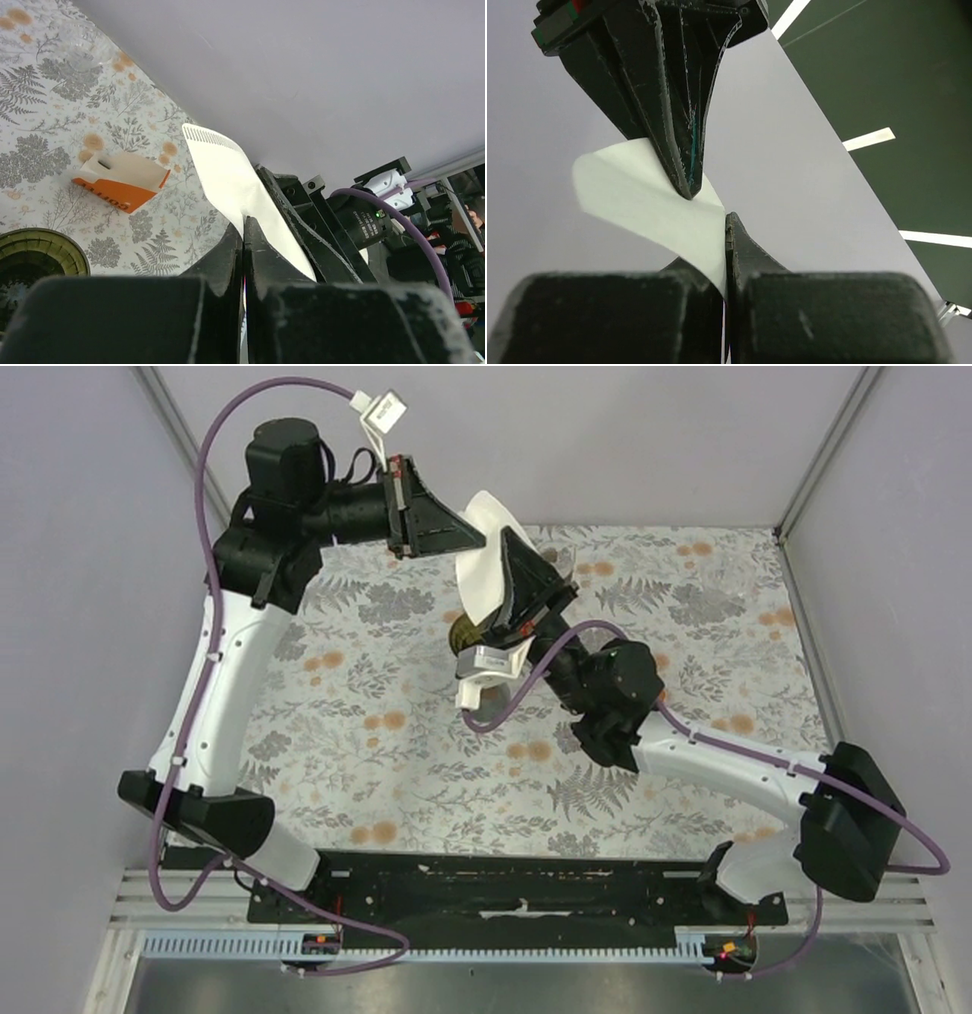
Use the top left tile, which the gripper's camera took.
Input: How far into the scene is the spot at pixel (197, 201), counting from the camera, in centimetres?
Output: ~73.9 centimetres
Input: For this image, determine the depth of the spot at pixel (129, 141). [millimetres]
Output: ~674 millimetres
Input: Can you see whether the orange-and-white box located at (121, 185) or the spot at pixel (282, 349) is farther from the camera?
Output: The orange-and-white box located at (121, 185)
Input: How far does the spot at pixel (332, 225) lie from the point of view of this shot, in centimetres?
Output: ~23.2 centimetres
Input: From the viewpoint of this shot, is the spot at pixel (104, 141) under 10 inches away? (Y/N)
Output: N
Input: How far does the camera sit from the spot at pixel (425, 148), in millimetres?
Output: ~783 millimetres
